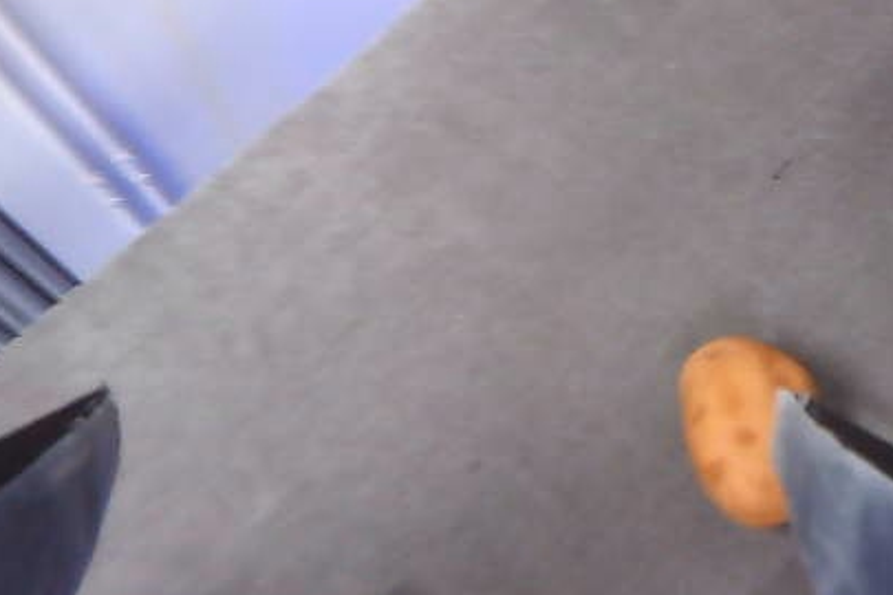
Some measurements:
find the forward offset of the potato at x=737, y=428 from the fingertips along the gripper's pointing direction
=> 259 mm
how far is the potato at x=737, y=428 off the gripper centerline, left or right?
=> Right by 121 mm
